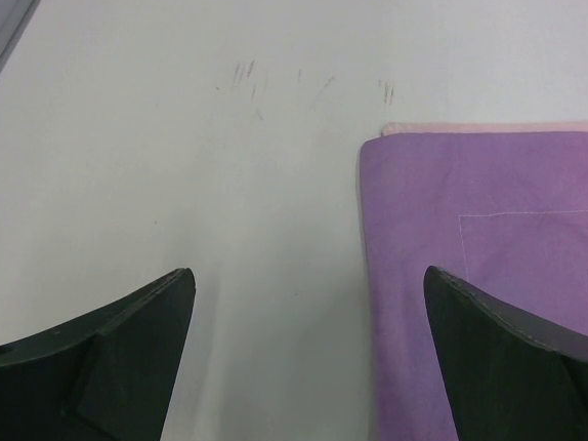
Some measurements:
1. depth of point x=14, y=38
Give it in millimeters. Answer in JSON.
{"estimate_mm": 289}
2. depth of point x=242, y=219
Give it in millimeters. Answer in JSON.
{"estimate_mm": 214}
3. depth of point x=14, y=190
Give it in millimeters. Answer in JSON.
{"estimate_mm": 232}
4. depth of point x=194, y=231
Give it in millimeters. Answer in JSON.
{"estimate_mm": 213}
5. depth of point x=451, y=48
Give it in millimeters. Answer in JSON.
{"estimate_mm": 260}
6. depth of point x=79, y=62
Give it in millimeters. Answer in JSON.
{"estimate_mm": 275}
